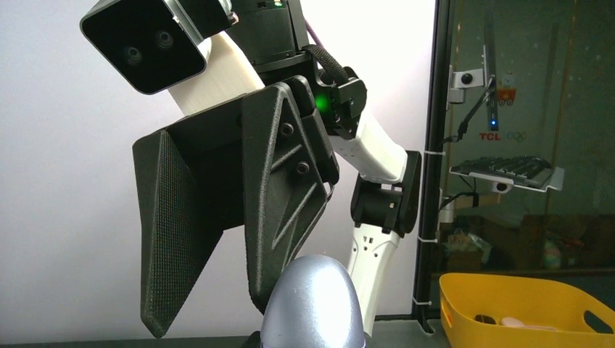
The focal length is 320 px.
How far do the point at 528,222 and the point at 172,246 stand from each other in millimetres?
3294

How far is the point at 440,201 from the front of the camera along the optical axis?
72.7 centimetres

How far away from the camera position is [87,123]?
0.657m

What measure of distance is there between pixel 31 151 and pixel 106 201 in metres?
0.177

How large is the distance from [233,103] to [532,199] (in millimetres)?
3218

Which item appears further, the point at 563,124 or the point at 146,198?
the point at 563,124

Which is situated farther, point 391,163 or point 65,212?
point 65,212

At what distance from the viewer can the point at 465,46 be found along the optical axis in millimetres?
2379

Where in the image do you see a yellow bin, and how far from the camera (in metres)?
[508,304], 0.749 metres

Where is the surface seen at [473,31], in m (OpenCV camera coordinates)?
(1.239, -1.098, 2.364)

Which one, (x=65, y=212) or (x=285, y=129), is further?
(x=65, y=212)

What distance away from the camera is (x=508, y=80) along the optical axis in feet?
8.048

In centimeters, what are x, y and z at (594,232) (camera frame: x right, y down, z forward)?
(255.9, 50.2, 280.9)

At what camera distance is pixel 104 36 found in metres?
0.138

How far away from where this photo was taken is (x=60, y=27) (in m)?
0.624

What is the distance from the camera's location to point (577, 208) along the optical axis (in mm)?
2745

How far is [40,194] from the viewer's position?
66.9 centimetres

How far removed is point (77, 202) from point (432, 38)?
0.852 metres
